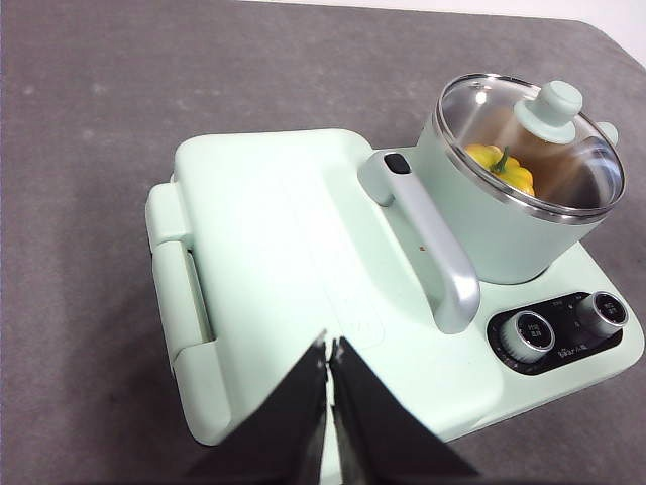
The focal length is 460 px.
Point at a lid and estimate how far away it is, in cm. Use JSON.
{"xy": [490, 115], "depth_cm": 39.1}
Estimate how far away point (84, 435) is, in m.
0.290
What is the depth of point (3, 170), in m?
0.391
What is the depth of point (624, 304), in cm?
40.1
